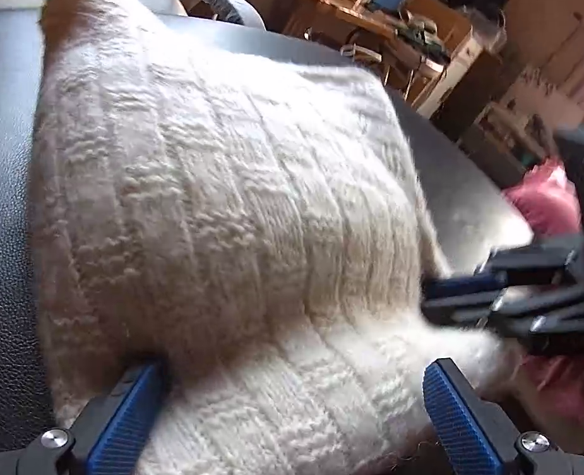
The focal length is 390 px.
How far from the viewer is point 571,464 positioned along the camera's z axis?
59mm

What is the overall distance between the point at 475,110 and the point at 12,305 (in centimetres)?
279.1

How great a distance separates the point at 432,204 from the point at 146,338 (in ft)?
1.135

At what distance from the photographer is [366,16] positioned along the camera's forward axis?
122.7 cm

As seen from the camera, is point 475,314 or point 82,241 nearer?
point 82,241

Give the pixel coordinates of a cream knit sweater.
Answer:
(219, 213)

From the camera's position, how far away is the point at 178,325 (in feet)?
0.378

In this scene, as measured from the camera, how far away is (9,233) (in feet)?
0.505

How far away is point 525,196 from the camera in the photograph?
809 mm

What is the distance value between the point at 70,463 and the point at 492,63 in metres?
2.969

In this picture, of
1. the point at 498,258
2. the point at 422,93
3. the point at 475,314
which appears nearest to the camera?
the point at 475,314

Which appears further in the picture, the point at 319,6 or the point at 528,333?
the point at 319,6

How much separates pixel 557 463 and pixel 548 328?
0.124 meters

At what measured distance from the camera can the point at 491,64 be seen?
230.3cm

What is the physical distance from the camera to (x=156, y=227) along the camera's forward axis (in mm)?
111

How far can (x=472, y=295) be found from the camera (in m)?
0.219

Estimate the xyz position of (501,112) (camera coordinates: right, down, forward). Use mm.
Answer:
(1410, -858, 2251)

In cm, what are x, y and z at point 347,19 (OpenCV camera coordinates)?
(17.4, -69.2, 108.6)
